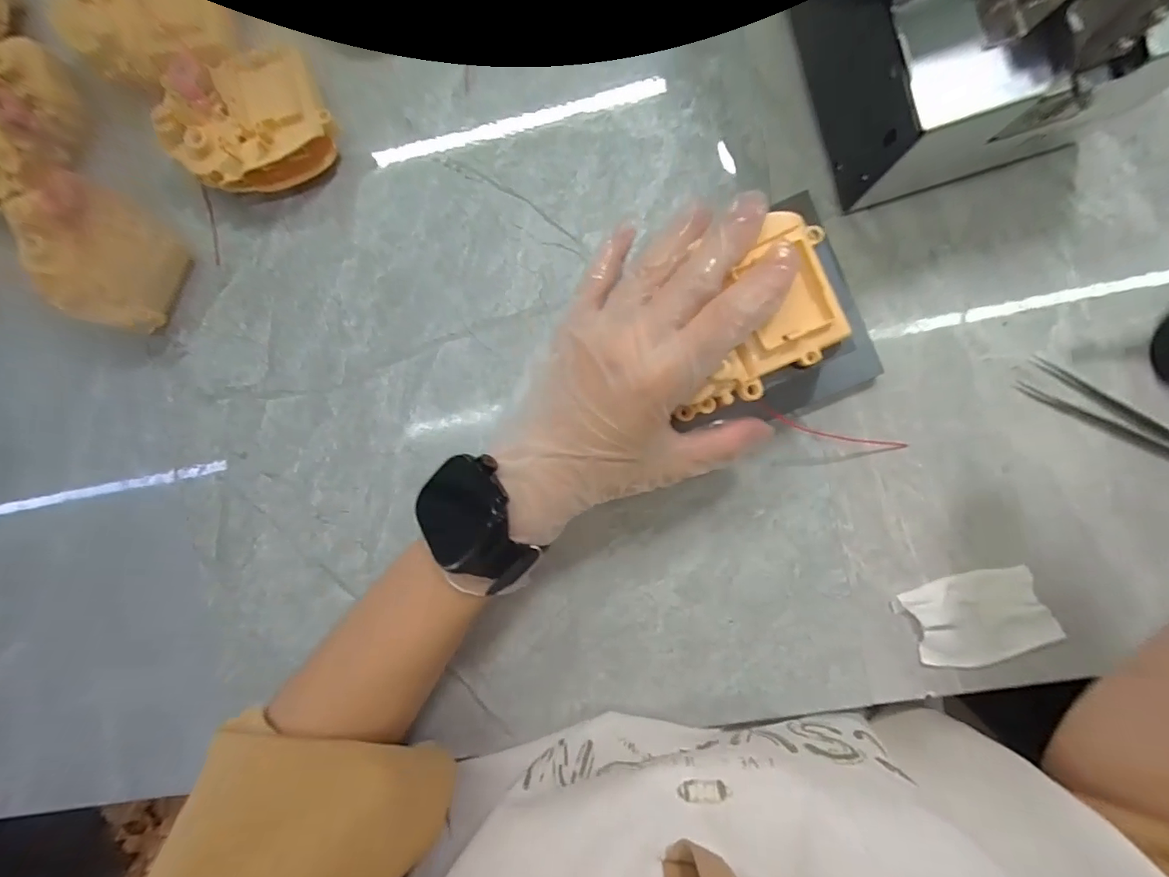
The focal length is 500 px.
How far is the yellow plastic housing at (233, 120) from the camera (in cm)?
29.4
